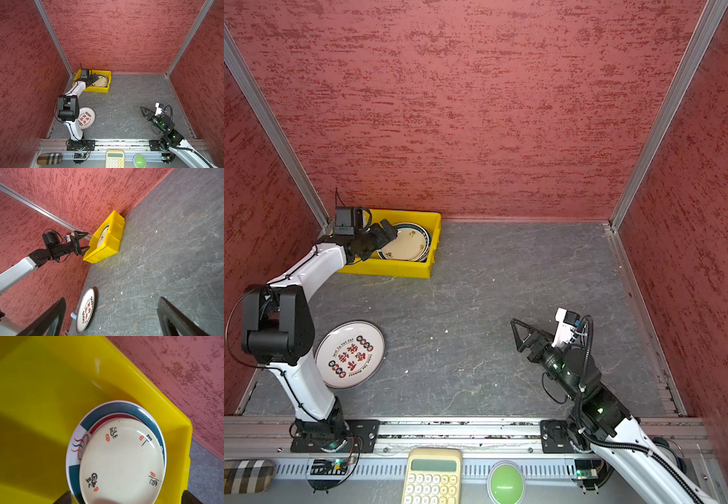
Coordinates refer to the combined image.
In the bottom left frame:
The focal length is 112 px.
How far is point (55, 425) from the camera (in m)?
0.20
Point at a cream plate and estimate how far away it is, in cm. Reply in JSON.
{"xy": [122, 471], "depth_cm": 18.3}
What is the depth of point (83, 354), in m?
0.19
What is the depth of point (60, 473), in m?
0.19
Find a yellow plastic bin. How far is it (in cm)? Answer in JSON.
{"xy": [37, 403], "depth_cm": 19.0}
